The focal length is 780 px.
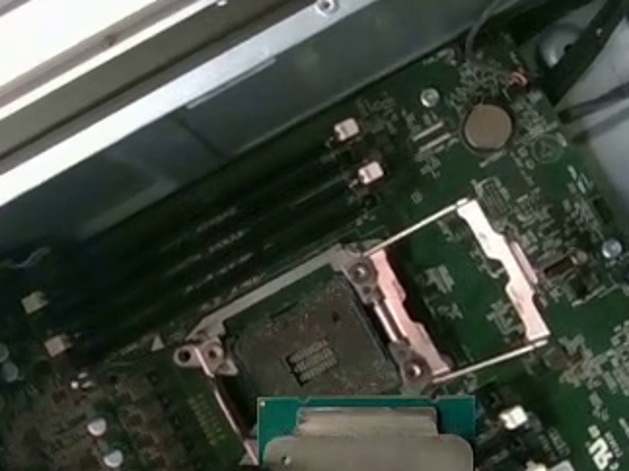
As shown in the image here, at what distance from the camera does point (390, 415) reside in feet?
0.543

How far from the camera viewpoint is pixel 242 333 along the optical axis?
330mm

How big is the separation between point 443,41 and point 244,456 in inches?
7.68

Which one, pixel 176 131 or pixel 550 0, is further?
pixel 550 0

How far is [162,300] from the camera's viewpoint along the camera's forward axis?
33.4 centimetres

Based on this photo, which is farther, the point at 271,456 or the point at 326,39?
the point at 326,39

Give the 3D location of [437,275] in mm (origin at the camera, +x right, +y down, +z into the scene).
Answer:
(52, 17, 331)

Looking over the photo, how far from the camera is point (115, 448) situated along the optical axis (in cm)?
32.6

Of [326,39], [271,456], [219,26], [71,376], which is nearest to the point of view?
[271,456]

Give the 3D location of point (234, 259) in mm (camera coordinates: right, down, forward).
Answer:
(-34, 10, 332)

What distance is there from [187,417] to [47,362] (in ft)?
0.213

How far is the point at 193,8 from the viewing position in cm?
36.0

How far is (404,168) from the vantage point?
0.332 metres

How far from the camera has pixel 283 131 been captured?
331 millimetres

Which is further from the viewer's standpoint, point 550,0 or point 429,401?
point 550,0

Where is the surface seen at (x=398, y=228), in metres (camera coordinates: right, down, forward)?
(0.036, -0.003, 0.332)

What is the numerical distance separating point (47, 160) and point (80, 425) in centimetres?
18.0

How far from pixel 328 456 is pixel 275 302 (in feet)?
0.567

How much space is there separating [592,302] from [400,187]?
95mm

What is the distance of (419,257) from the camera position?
1.087ft

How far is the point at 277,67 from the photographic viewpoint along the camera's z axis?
0.787ft

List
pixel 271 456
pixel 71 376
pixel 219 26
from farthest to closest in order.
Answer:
pixel 71 376 → pixel 219 26 → pixel 271 456

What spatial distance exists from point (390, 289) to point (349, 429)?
0.533 feet
